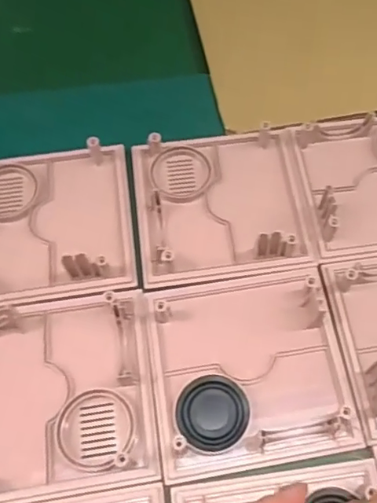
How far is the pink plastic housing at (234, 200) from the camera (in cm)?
34.7
